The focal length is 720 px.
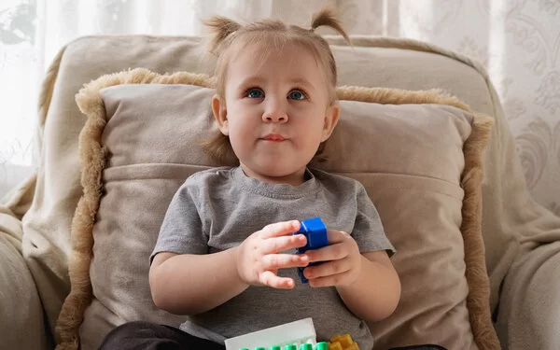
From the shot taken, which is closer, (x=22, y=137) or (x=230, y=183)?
(x=230, y=183)

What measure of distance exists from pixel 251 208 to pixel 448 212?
0.37 m

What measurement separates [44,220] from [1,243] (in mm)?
97

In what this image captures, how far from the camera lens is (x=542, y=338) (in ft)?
3.73

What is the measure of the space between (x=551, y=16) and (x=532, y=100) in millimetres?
200

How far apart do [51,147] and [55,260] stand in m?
0.21

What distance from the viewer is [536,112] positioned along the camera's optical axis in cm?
173

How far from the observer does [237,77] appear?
1128 millimetres

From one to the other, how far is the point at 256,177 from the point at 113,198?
0.83ft

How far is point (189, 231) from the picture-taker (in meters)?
1.08

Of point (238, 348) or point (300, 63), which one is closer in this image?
point (238, 348)

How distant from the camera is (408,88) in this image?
1.41 m

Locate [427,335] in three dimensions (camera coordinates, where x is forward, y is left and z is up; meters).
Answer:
(1.17, -0.24, -0.26)

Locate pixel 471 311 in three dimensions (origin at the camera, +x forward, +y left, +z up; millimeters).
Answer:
(1249, -332, -236)

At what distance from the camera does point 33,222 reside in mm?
1301

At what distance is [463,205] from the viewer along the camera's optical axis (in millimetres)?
1305

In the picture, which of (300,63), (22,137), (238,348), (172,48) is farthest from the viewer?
(22,137)

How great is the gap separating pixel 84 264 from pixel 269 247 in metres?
0.45

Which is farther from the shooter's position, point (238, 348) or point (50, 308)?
point (50, 308)

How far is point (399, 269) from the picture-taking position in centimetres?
120

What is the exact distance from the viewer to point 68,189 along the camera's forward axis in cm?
128

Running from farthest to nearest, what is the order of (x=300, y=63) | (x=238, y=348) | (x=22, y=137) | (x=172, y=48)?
1. (x=22, y=137)
2. (x=172, y=48)
3. (x=300, y=63)
4. (x=238, y=348)

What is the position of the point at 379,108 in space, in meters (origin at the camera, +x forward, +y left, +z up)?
(1.31, -0.18, 0.12)
